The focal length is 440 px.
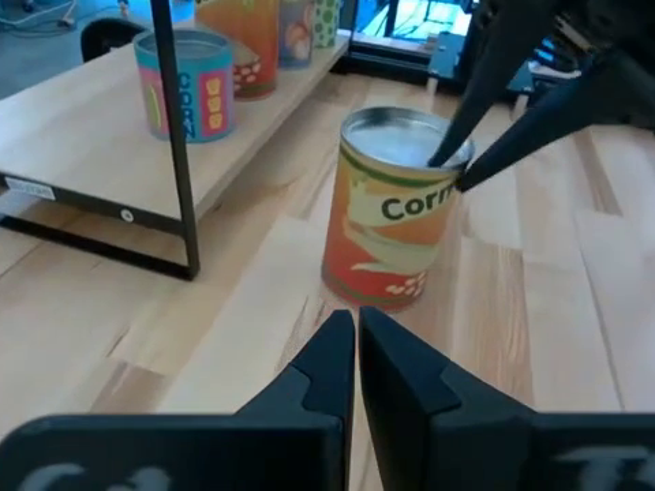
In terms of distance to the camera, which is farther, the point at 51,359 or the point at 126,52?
the point at 126,52

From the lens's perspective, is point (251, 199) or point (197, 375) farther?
point (251, 199)

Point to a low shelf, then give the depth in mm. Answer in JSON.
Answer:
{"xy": [34, 143], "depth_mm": 280}

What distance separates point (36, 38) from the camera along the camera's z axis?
8.601 ft

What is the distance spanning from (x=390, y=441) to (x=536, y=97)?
1.781 feet

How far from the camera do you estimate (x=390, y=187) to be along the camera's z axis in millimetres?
207

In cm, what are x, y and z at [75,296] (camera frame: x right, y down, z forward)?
(-14.3, 2.9, 24.4)

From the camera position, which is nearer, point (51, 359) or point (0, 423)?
point (0, 423)

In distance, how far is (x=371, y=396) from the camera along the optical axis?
0.291 ft

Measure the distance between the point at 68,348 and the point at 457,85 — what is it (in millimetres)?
482

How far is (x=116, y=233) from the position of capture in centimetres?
28.7

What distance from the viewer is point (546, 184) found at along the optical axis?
1.301 ft

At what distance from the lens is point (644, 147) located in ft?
1.56

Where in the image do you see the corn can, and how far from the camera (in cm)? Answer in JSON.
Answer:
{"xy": [397, 205], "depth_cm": 21.2}

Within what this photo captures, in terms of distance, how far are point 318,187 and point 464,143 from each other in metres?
0.15

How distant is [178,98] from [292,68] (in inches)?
9.76

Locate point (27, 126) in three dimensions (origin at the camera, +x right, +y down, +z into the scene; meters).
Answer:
(-0.206, -0.082, 0.295)

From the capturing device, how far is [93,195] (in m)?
0.24

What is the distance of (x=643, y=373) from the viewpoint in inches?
9.75
